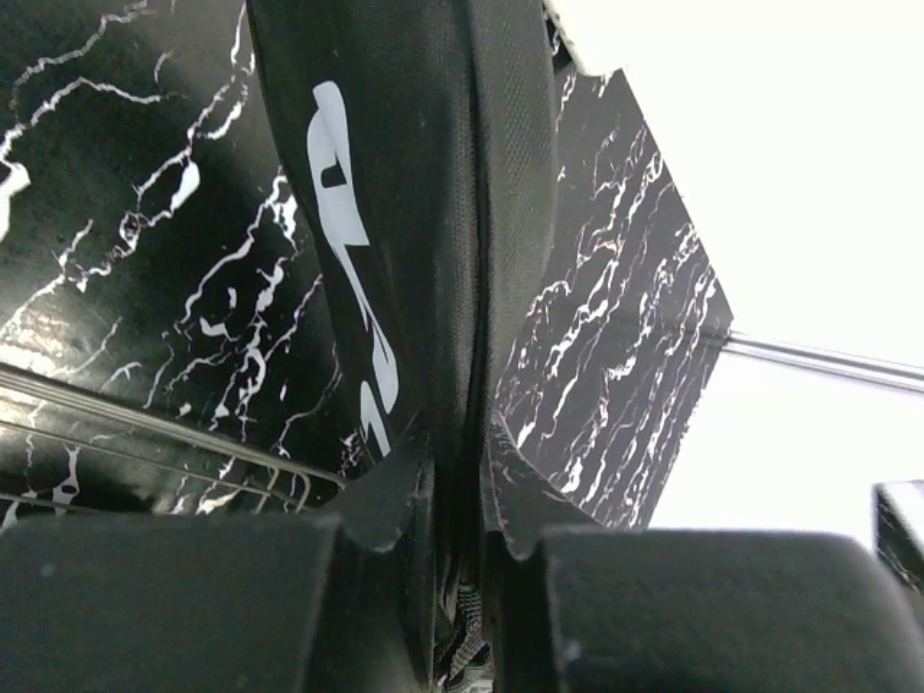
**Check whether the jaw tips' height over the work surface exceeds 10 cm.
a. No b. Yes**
b

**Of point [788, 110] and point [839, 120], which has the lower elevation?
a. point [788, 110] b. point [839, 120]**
a

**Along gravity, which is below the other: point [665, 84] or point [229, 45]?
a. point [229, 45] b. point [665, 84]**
a

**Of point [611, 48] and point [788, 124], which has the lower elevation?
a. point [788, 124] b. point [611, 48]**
b

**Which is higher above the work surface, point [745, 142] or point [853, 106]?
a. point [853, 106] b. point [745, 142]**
a

